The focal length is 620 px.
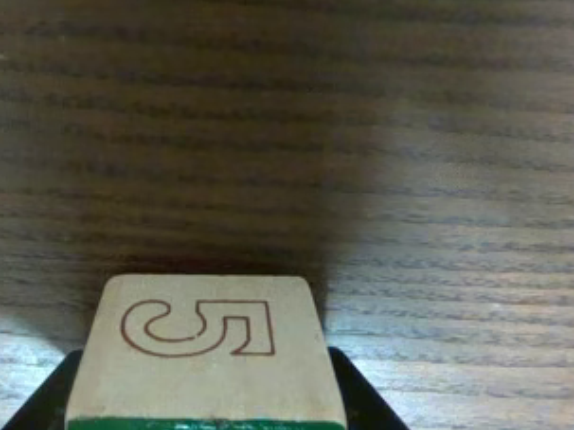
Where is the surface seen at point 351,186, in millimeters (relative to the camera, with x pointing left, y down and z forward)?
(-9, -4, 94)

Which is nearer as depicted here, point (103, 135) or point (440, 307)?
point (103, 135)

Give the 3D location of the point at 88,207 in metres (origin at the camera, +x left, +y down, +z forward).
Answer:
(0.030, -0.001, 0.088)

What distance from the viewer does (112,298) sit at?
0.285 feet

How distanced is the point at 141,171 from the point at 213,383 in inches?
1.25

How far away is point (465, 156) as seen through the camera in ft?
0.312

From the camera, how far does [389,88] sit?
0.089 metres

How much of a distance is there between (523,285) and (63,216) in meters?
0.074

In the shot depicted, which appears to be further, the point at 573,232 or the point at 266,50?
the point at 573,232

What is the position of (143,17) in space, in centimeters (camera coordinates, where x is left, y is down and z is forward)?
(1.9, -2.6, 7.8)

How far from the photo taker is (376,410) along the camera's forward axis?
81 millimetres

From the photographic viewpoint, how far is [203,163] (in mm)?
89

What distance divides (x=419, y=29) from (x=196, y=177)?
0.037 m

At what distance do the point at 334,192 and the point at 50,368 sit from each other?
55 mm

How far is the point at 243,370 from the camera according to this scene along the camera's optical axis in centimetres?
7.8

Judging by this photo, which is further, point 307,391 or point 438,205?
point 438,205

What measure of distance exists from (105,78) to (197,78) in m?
0.013

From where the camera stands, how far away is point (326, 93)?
8.7cm

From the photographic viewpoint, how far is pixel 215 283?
0.092m

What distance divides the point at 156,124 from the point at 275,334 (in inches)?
1.30

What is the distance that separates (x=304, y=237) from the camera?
0.317 ft
